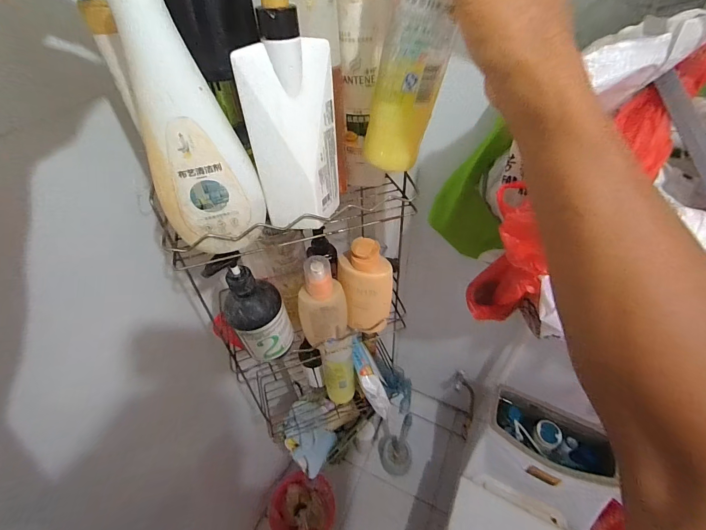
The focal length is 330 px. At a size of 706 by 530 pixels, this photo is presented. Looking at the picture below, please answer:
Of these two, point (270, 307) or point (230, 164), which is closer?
point (230, 164)

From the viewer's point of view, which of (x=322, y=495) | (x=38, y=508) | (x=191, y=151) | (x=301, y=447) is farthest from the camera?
(x=322, y=495)

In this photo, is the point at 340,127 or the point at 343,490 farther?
the point at 343,490

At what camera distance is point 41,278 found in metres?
0.413

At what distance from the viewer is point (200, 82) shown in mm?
252

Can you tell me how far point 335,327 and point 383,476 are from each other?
1303 mm

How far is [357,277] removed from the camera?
0.434 meters

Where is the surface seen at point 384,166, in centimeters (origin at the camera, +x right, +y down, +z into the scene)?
(3.3, -10.2, 34.3)

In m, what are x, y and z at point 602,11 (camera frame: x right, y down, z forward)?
(0.336, -0.341, 0.437)

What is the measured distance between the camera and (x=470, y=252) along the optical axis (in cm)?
75.4

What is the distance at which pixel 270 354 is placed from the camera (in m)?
0.469

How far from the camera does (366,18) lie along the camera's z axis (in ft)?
1.022

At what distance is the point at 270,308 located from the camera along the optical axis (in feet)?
1.379

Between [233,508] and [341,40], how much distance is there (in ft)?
4.485

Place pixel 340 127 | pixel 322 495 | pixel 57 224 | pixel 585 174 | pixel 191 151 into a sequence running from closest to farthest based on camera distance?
pixel 585 174
pixel 191 151
pixel 340 127
pixel 57 224
pixel 322 495

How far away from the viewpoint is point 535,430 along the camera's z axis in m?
0.972

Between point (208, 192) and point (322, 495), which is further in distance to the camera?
point (322, 495)

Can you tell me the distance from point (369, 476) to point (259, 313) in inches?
54.22

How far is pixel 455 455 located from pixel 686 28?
1635 mm

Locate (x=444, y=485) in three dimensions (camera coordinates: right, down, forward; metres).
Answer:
(0.402, 0.964, 1.453)

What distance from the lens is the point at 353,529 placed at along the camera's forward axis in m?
1.335

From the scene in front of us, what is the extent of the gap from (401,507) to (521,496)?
1.948 feet

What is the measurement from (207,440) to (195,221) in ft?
3.150
